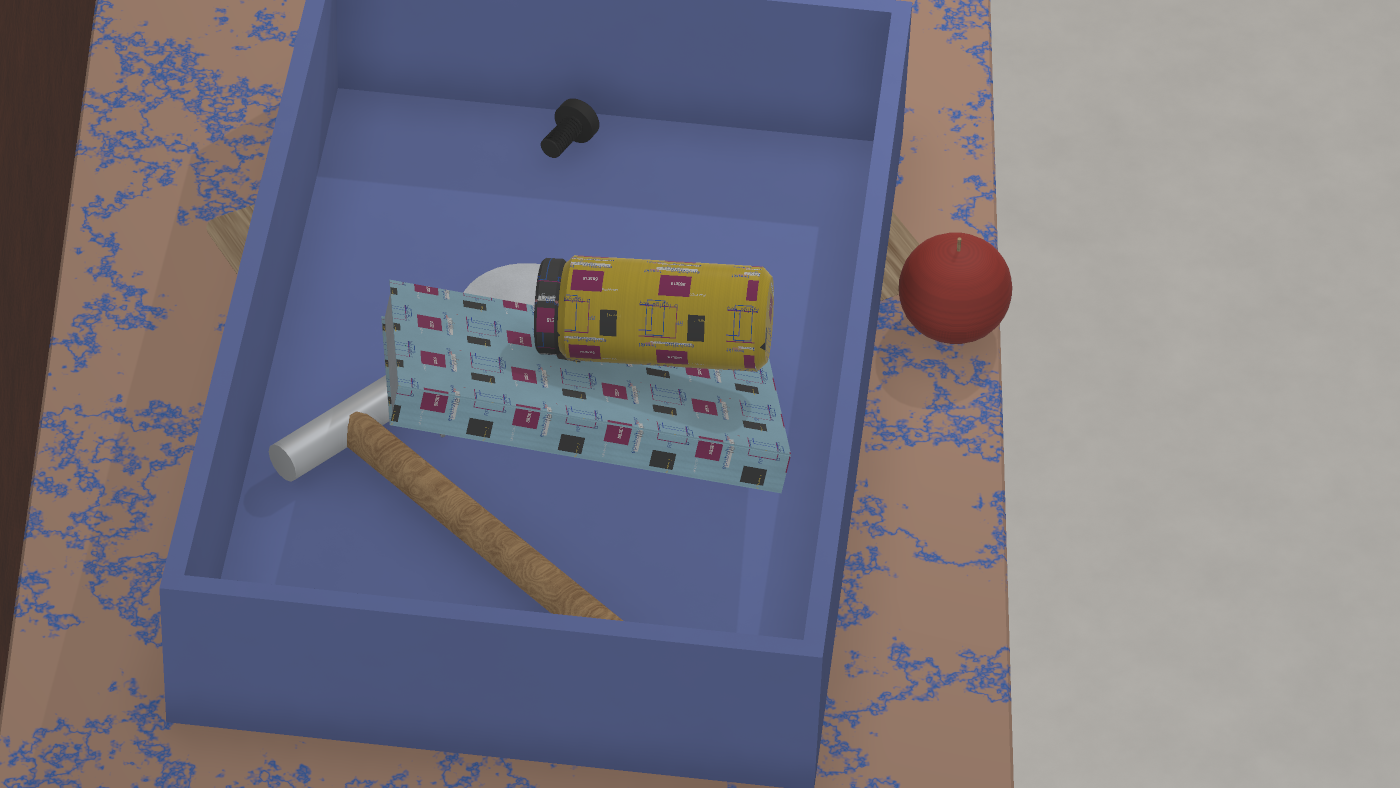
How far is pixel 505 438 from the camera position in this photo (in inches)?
143.77

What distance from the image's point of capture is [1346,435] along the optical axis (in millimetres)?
4868

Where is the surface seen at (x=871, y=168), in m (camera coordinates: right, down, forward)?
(0.111, -0.146, 3.815)

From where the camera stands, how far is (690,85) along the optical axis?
157.12 inches

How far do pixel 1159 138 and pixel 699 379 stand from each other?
1.44 metres

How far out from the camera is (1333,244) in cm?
503.1

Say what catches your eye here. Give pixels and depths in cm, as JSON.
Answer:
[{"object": "jar", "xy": [654, 312], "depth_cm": 368.4}, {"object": "bolt", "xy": [570, 127], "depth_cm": 397.7}]

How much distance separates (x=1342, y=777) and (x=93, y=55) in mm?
1195

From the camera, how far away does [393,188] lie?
3960mm

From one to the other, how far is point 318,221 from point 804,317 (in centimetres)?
33.4

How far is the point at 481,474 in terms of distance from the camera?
377.2 cm

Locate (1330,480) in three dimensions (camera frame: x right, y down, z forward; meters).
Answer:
(0.517, 0.071, 4.830)

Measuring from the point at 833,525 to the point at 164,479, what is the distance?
460 millimetres

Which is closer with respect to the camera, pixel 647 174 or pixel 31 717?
pixel 31 717

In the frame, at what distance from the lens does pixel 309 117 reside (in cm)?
389.8

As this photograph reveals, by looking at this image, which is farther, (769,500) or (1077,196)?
(1077,196)

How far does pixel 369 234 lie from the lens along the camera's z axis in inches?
154.62
